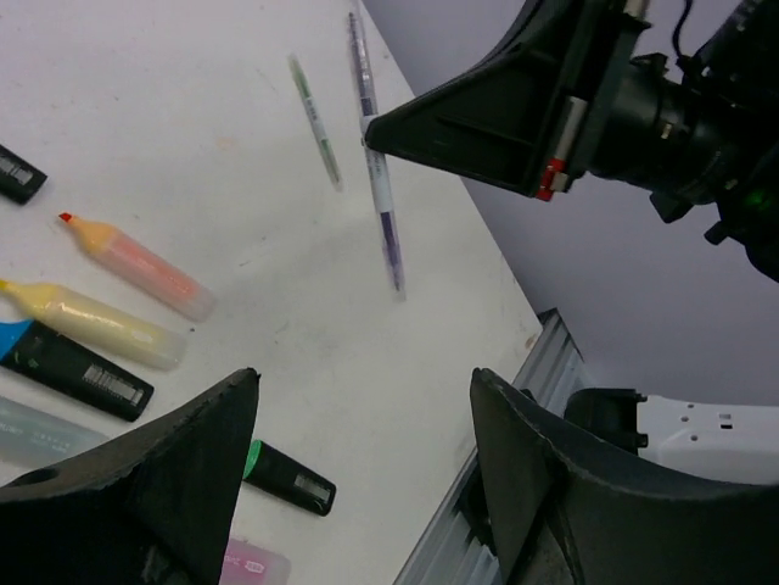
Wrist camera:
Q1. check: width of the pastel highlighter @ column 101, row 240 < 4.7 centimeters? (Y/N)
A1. Y

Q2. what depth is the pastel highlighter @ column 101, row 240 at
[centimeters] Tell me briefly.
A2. 28.9 centimeters from the camera.

